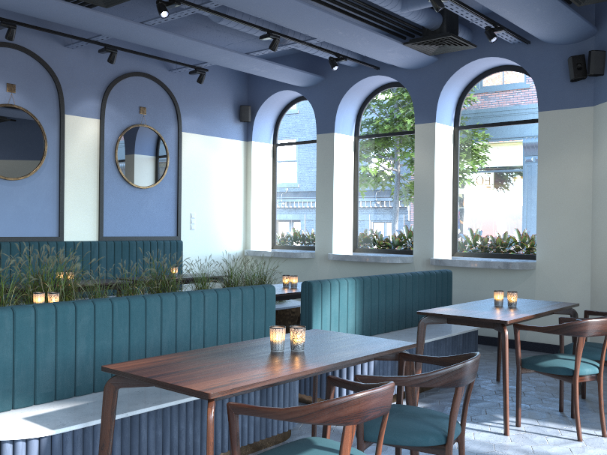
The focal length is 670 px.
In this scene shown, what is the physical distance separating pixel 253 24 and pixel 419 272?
3122mm

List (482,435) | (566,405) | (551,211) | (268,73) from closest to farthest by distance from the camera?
(482,435), (566,405), (551,211), (268,73)

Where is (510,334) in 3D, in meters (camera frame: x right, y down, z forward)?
(2.38, 1.23, 7.60)

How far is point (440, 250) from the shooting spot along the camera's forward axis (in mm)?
8374

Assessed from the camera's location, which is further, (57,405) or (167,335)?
(167,335)

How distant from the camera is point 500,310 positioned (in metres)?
4.92

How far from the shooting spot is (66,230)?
8.09 m

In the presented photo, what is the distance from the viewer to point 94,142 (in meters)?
8.37

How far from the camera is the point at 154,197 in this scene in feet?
29.8

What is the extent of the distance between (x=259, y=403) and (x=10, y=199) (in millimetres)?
4919

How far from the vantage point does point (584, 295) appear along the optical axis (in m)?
7.06

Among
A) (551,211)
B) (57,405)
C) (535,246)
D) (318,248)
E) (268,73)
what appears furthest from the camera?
(318,248)

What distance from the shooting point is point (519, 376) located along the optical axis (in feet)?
14.9

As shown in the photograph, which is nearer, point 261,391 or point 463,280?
point 261,391

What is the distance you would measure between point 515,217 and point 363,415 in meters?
6.28

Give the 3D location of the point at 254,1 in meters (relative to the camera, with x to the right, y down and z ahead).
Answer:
(-0.44, -2.04, 6.02)

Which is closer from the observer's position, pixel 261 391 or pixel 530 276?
pixel 261 391

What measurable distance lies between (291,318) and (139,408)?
167 inches

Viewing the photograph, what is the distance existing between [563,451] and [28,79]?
675 centimetres

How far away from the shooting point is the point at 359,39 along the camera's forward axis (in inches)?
284

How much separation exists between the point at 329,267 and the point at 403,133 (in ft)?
6.99

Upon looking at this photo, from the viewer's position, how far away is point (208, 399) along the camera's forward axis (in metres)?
2.46

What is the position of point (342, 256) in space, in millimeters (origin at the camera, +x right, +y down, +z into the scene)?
(517, 387, 8796)
